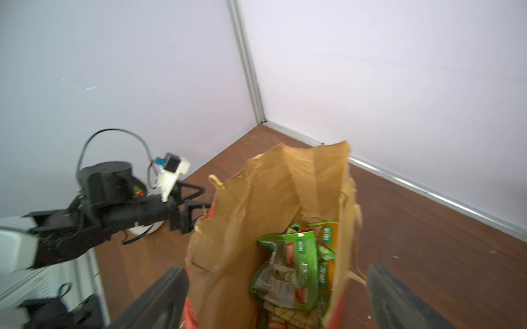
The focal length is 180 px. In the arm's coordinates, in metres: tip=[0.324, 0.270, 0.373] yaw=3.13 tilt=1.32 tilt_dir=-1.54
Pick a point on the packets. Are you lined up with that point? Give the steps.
Packets: pixel (291, 265)
Spot straight below the gripper: below the picture
Offset right in the picture ≈ 0.004 m
Offset up in the picture ≈ 0.123 m
Picture right, in the arm's axes = (cos(yaw), sin(yaw)) = (cos(3.13), sin(3.13)) = (-1.000, 0.012)
Picture up, in the arm's axes = (-sin(yaw), cos(yaw)) = (-0.012, -1.000)
Move = offset right × picture right + offset up × picture up = 0.004 × (-1.000, 0.012) + 0.123 × (-0.012, -1.000) = (-0.005, -0.123) m
New position = tip + move = (0.324, 0.270) + (-0.005, -0.123) = (0.319, 0.147) m
Distance to move = √((-0.005)² + (-0.123)²) = 0.123 m
Lined up (within 0.02 m)? 0.123 ≥ 0.02, so no
